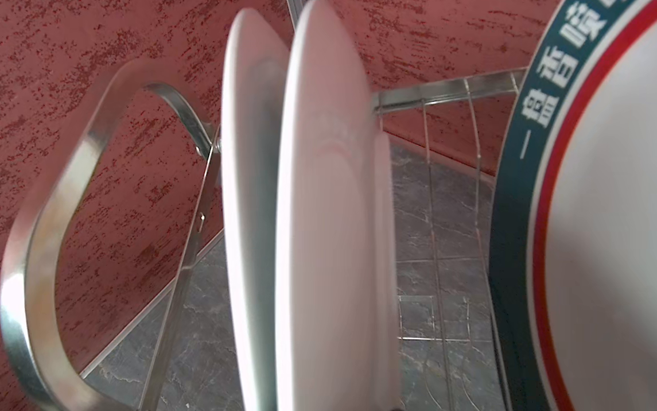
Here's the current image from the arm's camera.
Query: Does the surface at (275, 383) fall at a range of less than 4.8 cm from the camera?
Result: nope
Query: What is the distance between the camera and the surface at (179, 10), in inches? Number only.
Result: 18.9
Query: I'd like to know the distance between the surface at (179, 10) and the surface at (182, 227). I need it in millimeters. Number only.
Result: 306
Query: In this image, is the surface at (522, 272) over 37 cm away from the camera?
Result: nope
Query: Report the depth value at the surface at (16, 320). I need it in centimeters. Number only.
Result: 11.0
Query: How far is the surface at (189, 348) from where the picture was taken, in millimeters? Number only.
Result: 523
